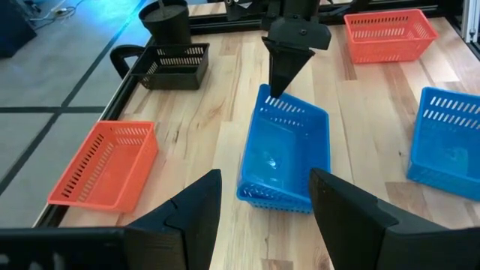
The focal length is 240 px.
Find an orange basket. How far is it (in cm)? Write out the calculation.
Pixel: (100, 184)
Opposite edges: (77, 152), (145, 181)
Span in pixels = √((145 − 77)² + (181 − 152)²) = 74 px
Physical span ≈ 11.8 cm
Depth = focal length × physical span ÷ span in pixels = 240 × 11.8 ÷ 74 = 38.3 cm
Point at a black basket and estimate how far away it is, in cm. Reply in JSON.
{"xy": [170, 66], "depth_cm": 59.3}
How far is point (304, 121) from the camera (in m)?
0.373
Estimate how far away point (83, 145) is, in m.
0.394
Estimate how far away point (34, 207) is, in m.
1.377
